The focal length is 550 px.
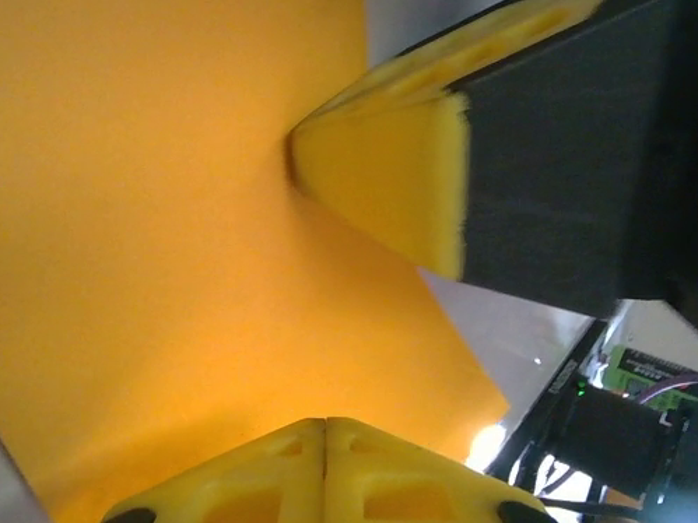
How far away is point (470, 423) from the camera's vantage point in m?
0.271

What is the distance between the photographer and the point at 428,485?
7.2 centimetres

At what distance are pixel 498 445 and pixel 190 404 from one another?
26.2 centimetres

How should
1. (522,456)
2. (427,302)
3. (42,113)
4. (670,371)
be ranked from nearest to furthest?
1. (42,113)
2. (427,302)
3. (522,456)
4. (670,371)

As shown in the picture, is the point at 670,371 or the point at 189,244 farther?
the point at 670,371

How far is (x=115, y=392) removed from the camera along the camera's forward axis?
0.096 meters

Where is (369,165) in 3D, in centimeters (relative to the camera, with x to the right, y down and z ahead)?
(0.4, -1.7, 10.0)

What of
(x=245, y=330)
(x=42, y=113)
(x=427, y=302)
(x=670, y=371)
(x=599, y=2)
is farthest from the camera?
(x=670, y=371)

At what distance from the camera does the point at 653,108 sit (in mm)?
90

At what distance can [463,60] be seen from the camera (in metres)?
0.101

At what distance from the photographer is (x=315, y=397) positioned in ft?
0.495

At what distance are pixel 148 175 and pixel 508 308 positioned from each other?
0.211m

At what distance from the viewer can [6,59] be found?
0.067 meters

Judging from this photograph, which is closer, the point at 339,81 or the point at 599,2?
the point at 599,2

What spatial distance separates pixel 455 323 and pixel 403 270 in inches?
2.25

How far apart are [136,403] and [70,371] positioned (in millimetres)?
17

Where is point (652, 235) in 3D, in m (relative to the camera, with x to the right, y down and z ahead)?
(0.057, -0.005, 0.105)

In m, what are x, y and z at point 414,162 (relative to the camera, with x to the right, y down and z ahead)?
(0.011, -0.017, 0.094)

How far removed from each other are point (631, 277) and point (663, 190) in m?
0.018

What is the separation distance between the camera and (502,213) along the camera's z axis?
96mm

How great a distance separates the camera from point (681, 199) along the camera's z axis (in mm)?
104

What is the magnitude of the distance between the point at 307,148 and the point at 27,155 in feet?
0.169
